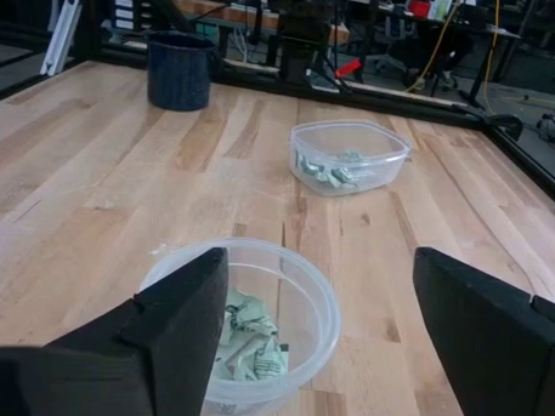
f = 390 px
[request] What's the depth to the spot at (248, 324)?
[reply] 23.9 cm
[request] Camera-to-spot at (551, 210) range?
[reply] 48.4 cm
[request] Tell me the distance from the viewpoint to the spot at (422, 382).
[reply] 24.6 cm
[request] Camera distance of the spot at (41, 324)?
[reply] 24.1 cm
